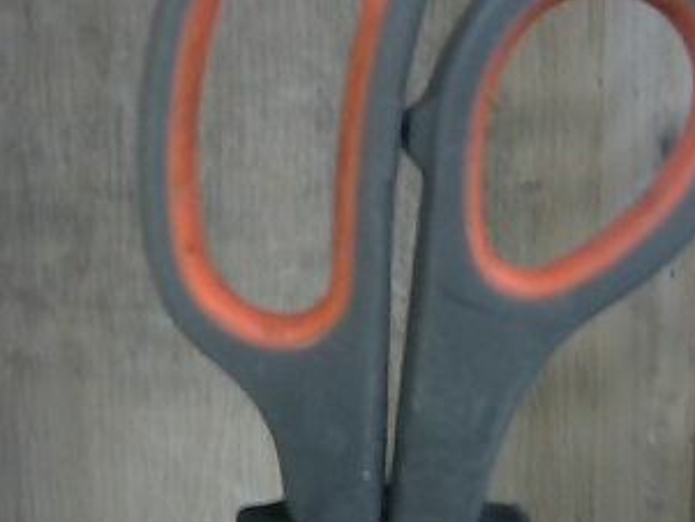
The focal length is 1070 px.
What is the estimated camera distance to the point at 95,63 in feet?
0.766

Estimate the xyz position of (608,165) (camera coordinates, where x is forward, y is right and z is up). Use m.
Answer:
(0.246, 0.059, 0.022)

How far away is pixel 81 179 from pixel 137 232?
0.017 metres

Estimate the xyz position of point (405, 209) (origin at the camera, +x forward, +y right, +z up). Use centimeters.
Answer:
(18.8, 1.0, 0.9)

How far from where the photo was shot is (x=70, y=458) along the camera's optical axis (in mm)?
254

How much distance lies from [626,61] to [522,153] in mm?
30

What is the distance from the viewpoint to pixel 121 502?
10.12 inches

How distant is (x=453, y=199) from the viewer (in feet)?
0.460

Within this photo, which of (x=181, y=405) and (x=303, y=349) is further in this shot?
(x=181, y=405)

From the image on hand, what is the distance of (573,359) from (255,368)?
127mm

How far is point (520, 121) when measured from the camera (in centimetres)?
24.3

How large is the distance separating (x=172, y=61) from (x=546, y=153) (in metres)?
0.123

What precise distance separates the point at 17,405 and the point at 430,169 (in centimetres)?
14.8

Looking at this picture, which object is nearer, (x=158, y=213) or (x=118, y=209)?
(x=158, y=213)

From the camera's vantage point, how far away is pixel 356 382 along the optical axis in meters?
0.146

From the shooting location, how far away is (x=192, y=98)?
0.145m

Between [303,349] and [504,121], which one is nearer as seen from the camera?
[303,349]

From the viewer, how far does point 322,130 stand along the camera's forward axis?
23.9cm

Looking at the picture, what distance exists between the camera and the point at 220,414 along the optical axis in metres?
0.253

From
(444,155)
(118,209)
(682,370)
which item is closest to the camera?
(444,155)

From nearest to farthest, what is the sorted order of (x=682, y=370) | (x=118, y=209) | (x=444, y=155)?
1. (x=444, y=155)
2. (x=682, y=370)
3. (x=118, y=209)

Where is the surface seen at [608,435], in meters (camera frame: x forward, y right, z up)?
(0.250, 0.059, -0.039)

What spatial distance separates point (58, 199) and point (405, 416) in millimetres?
123
